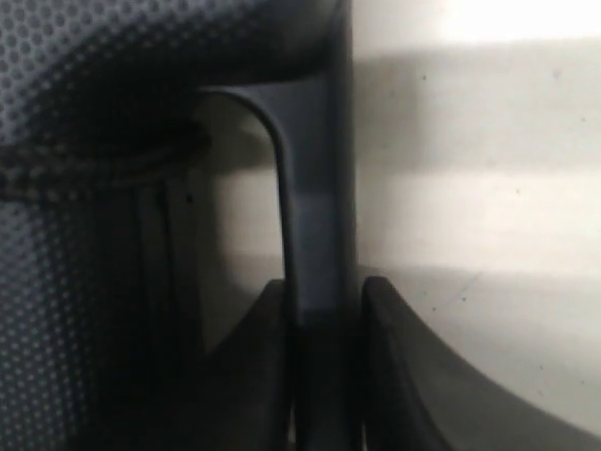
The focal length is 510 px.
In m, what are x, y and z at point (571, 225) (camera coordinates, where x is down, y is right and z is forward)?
(0.000, 0.057, 0.109)

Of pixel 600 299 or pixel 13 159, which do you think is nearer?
pixel 13 159

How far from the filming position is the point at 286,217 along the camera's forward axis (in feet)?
0.303

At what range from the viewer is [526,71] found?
10.4 cm

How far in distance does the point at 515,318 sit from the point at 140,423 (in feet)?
0.290

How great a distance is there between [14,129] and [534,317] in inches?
4.28

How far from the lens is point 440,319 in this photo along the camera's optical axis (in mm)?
126

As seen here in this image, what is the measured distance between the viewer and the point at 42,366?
3.41 inches

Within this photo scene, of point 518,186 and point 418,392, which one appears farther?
point 518,186

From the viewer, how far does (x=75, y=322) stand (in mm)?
86

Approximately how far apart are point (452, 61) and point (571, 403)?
8.2 cm

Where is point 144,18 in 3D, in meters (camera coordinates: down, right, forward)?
(-0.029, -0.022, 0.072)

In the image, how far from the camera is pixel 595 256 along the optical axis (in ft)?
0.356

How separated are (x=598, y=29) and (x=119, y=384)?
10.9 centimetres

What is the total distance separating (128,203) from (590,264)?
0.308ft

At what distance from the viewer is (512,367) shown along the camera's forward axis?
0.122m

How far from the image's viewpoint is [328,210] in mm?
91

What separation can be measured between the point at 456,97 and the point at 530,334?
0.056 metres

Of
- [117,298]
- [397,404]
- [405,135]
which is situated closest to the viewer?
[397,404]

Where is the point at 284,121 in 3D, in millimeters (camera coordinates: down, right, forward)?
(-17, -3, 86)

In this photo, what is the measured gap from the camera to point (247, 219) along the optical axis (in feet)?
0.455

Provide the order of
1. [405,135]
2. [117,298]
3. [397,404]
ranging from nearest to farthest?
[397,404], [117,298], [405,135]
